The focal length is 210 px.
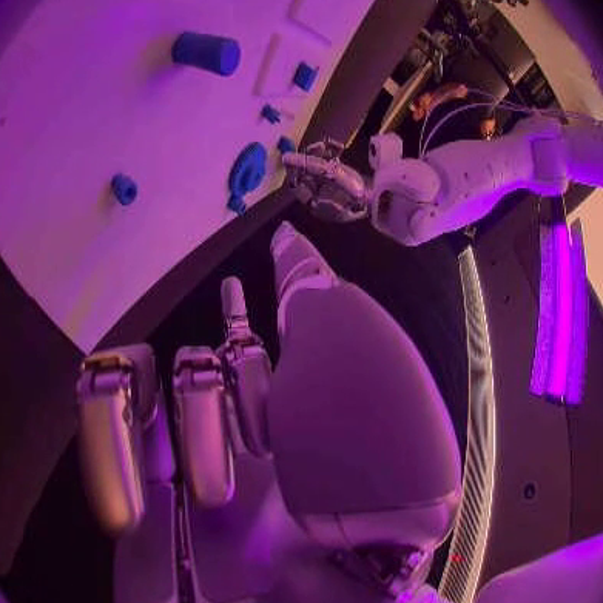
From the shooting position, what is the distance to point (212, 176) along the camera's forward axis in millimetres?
197

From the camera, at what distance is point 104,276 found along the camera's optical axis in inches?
5.02

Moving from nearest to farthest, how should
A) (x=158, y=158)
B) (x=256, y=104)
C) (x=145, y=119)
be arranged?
(x=145, y=119)
(x=158, y=158)
(x=256, y=104)

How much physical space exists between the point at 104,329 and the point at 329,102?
0.43 metres

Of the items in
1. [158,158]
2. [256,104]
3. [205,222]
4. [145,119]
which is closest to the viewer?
[145,119]

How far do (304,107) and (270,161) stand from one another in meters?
0.08

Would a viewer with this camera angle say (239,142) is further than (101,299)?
Yes

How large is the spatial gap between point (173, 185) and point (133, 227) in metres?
0.04

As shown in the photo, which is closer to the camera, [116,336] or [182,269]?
[116,336]

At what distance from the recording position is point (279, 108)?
219 mm

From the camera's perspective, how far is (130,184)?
90 millimetres

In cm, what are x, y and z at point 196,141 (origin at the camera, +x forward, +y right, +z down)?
(14.4, -8.5, -11.0)

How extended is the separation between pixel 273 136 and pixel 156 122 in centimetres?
18.8

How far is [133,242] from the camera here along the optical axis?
14.4cm

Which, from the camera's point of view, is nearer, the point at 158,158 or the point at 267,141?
the point at 158,158

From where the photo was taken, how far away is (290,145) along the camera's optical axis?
28.7 centimetres

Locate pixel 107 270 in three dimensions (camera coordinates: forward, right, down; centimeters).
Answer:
(12.8, -16.1, -2.5)

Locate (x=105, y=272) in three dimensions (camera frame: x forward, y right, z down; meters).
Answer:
(0.127, -0.162, -0.024)

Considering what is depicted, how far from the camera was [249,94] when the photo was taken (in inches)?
6.29

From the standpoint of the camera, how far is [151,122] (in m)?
0.09

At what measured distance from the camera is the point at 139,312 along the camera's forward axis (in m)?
0.22

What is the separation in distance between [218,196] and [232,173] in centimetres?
2.9
